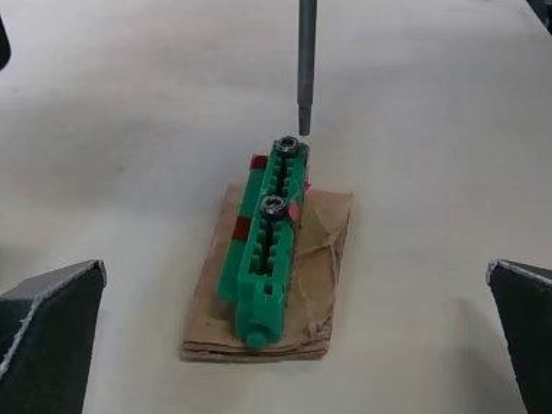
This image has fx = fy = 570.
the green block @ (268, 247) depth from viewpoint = 108 millimeters
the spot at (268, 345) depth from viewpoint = 103 millimeters
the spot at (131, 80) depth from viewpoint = 187 millimeters
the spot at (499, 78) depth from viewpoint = 187 millimeters
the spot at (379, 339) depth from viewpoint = 108 millimeters
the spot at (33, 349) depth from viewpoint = 67 millimeters
